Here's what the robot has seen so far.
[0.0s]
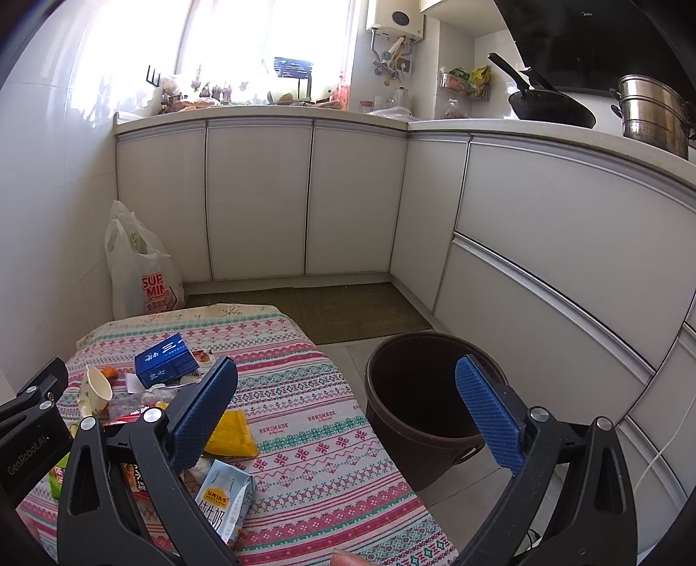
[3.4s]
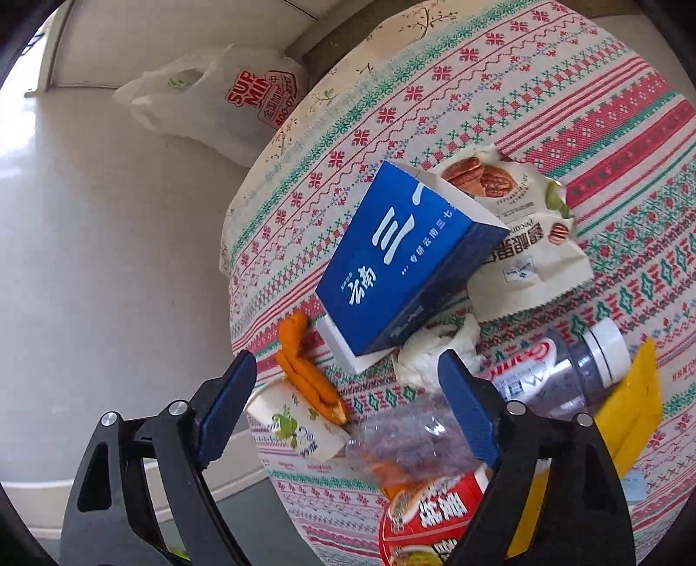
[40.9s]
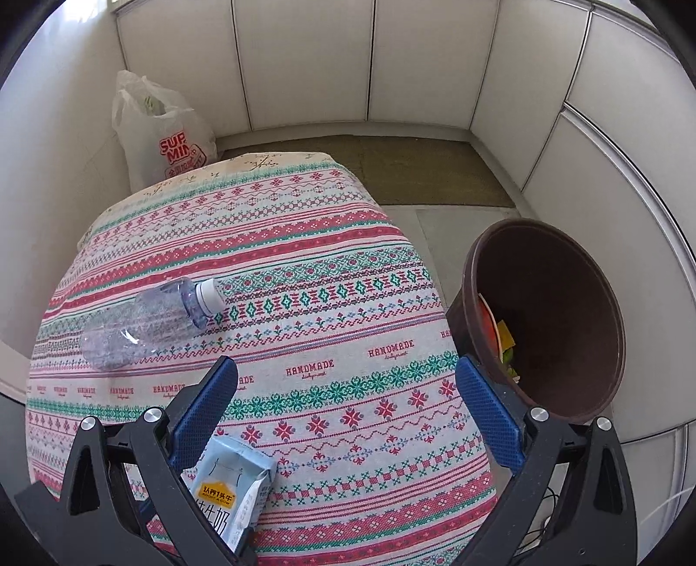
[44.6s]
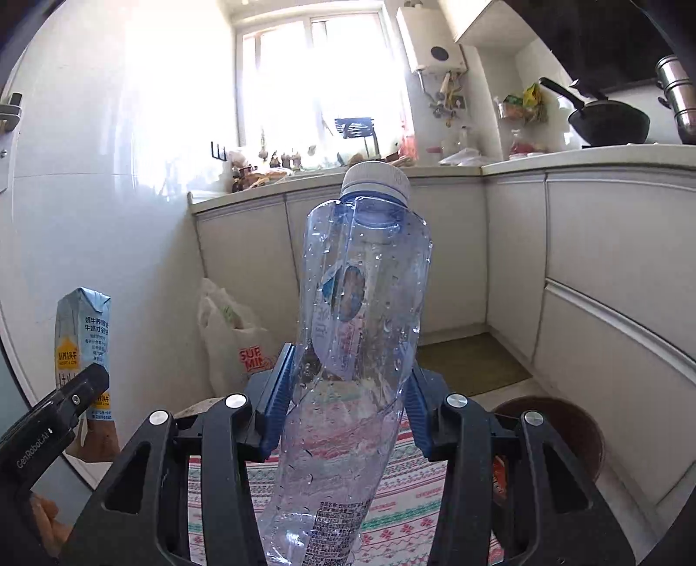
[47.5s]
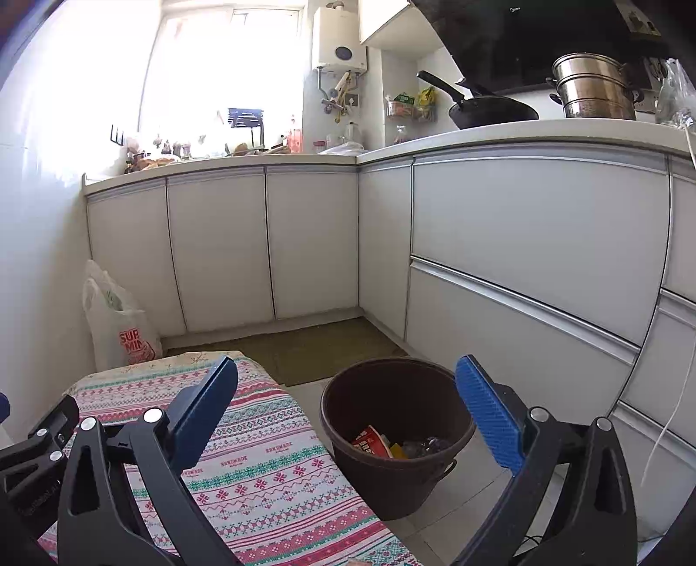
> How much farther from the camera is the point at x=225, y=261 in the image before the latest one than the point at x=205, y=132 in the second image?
52 centimeters
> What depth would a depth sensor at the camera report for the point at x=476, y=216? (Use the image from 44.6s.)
around 98 centimeters
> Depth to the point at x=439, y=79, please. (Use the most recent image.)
around 57 centimeters
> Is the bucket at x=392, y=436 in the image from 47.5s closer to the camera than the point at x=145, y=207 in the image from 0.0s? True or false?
true
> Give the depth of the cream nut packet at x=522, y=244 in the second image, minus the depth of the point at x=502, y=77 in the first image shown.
-82 centimeters
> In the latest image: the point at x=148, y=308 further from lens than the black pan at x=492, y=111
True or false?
true
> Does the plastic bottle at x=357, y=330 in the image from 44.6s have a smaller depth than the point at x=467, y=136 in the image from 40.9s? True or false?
true
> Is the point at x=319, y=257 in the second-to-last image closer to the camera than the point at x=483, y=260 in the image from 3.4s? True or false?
true
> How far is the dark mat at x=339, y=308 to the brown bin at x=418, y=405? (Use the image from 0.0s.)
around 58 centimeters
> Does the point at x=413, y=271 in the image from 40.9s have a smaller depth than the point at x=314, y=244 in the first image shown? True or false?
true
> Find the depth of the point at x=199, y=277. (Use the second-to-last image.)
around 95 centimeters
